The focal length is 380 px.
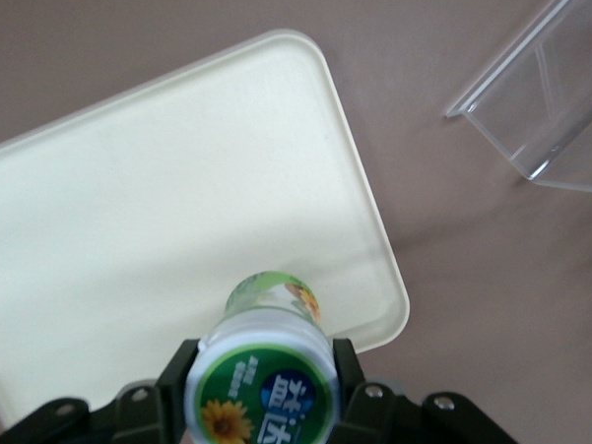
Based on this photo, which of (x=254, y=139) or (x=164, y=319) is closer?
(x=254, y=139)

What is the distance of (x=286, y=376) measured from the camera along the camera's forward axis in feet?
0.403

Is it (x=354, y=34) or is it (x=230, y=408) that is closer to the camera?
(x=230, y=408)

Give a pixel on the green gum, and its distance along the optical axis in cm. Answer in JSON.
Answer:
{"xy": [267, 372], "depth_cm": 12.3}

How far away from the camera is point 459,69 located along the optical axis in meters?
0.303

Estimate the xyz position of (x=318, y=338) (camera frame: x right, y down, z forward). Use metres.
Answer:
(0.008, 0.040, 0.131)

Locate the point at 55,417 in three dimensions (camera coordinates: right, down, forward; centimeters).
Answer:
(-6.1, 5.0, 9.4)

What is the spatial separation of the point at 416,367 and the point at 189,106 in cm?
29.9

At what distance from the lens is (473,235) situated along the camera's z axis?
32.0 cm

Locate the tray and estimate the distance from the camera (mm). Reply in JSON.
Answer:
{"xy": [152, 213], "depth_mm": 323}

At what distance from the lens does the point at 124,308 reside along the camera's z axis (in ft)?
1.102

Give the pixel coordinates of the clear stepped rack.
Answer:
(546, 95)

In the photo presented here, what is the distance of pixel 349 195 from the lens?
12.45 inches

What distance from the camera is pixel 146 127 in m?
0.314

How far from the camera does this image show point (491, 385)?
0.337 meters

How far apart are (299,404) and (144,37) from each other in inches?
12.01

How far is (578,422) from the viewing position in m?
0.339

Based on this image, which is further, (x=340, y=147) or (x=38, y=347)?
(x=38, y=347)

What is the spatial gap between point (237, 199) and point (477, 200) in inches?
7.88

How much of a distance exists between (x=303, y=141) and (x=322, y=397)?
8.85 inches
